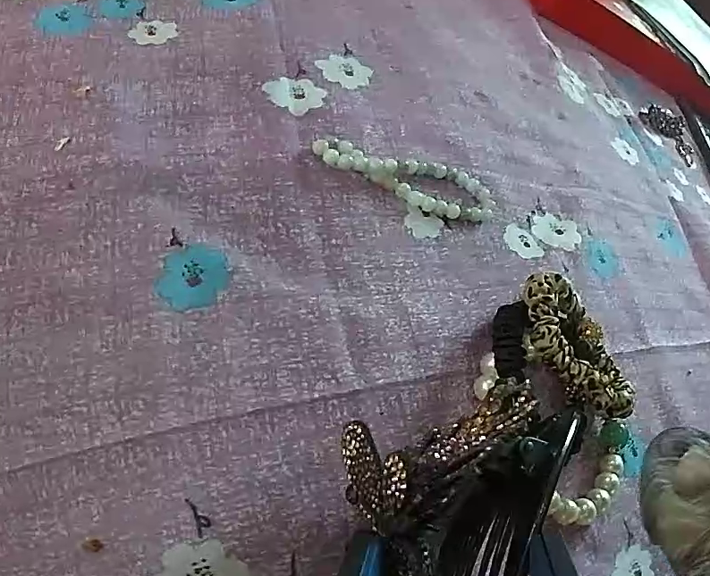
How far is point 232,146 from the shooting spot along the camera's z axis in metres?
0.19

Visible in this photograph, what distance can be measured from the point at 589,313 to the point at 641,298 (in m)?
0.05

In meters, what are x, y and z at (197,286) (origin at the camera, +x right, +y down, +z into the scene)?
(-0.046, -0.002, 0.157)

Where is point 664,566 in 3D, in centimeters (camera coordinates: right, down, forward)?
(12.3, 10.9, 17.4)

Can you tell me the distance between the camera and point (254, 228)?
0.575 feet

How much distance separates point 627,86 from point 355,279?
32.8 centimetres

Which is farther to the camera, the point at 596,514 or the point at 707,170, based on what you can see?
the point at 707,170

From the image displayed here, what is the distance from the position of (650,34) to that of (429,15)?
0.726 ft

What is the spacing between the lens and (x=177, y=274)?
157mm

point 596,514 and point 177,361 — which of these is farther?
point 596,514

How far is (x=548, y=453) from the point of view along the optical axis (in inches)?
4.81

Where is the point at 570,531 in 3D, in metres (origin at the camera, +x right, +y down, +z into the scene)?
(0.074, 0.083, 0.166)

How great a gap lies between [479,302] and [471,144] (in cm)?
8.6

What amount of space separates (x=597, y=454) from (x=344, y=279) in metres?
0.11

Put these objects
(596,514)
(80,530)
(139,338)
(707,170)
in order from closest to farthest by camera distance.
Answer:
(80,530), (139,338), (596,514), (707,170)

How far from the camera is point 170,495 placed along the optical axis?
0.414ft

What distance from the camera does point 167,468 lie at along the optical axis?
0.423 ft

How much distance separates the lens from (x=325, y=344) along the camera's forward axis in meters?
0.17

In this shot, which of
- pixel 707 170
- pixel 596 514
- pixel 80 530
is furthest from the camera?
pixel 707 170

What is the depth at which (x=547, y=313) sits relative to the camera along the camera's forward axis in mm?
179

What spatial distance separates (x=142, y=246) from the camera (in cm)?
15.6

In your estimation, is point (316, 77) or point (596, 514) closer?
point (596, 514)

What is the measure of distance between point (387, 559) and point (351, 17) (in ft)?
0.81
